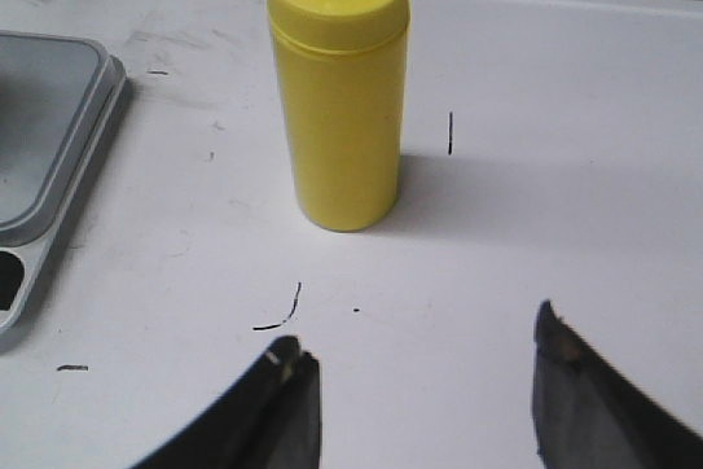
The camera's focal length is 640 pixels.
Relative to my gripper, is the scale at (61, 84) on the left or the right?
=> Pretty sure it's left.
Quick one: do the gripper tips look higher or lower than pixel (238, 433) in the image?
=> In the image, the gripper tips appear higher than pixel (238, 433).
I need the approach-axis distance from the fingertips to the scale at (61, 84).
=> Roughly 0.286 m ahead of the tips.
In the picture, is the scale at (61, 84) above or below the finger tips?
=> The scale at (61, 84) appears above the finger tips in the picture.
